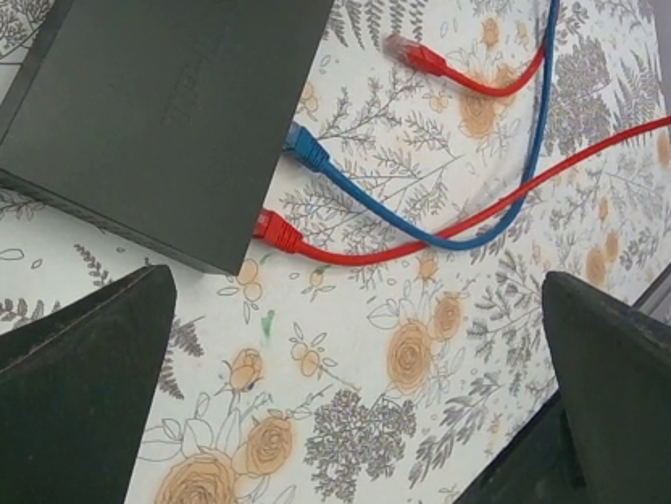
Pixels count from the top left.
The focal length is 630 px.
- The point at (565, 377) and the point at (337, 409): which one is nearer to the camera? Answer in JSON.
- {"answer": "point at (565, 377)"}
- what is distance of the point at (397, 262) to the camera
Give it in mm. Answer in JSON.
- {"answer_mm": 363}
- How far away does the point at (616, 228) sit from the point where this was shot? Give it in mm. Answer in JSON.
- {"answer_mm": 585}
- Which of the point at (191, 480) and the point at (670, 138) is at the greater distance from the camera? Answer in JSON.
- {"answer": "point at (670, 138)"}
